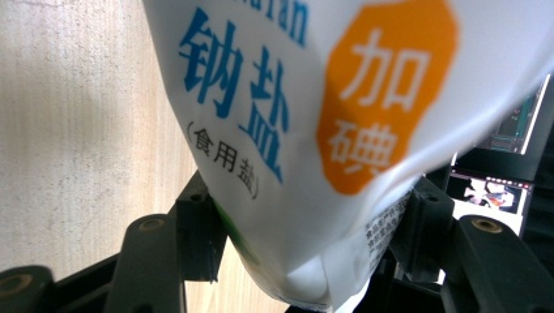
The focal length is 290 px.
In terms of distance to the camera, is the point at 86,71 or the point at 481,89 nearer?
the point at 481,89

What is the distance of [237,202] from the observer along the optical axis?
0.222 ft

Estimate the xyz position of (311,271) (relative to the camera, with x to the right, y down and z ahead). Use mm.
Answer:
(8, 28, 68)

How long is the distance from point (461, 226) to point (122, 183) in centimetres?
16.7

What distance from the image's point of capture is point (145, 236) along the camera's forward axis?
6.7 cm

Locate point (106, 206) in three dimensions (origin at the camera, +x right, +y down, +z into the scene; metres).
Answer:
(-0.096, 0.029, 0.160)

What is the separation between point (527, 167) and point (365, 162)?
1726 mm

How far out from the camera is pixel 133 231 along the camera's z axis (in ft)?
0.227

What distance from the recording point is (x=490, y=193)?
129.1 centimetres

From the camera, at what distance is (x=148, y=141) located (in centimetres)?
17.5

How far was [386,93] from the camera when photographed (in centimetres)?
4.6

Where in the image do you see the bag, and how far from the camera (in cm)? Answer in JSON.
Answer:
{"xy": [314, 98], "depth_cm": 4.8}

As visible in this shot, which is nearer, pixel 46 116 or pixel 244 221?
pixel 244 221

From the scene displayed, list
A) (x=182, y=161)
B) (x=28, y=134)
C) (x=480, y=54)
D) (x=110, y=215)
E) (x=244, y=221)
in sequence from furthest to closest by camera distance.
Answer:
(x=182, y=161), (x=110, y=215), (x=28, y=134), (x=244, y=221), (x=480, y=54)

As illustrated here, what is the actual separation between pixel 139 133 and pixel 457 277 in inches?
6.57

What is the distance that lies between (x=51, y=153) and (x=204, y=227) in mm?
104

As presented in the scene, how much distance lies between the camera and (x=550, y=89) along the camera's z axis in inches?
46.88

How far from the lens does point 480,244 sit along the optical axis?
6.4 centimetres
